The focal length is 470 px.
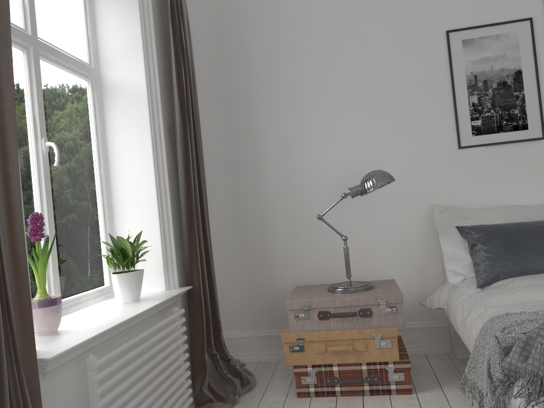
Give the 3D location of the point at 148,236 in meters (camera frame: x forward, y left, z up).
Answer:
(2.69, 0.71, -0.19)

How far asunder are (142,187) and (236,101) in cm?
112

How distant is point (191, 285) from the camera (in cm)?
277

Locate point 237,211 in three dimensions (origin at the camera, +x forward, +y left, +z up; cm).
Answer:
(346, 26, -6)

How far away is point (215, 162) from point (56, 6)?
4.74ft

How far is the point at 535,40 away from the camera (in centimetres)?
312

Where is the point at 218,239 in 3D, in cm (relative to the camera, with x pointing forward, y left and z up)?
(348, 40, -27)

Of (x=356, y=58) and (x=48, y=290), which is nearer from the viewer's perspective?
(x=48, y=290)

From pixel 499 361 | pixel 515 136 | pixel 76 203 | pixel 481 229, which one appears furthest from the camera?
pixel 515 136

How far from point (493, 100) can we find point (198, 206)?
208cm

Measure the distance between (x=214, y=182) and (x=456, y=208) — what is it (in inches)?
66.7

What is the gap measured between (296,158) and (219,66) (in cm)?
90

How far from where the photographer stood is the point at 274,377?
3.04 meters

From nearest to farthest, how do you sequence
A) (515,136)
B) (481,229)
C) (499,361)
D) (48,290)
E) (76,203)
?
(499,361), (48,290), (76,203), (481,229), (515,136)

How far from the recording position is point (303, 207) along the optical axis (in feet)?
11.1

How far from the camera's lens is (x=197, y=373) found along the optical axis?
2.69 metres

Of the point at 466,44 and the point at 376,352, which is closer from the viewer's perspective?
the point at 376,352

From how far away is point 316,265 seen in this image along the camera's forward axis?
11.0 ft

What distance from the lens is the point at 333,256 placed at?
3340 millimetres

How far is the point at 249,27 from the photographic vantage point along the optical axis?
11.3ft

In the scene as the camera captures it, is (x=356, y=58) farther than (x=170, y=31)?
Yes

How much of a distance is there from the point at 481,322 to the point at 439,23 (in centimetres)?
208

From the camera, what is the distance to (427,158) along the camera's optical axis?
323 centimetres
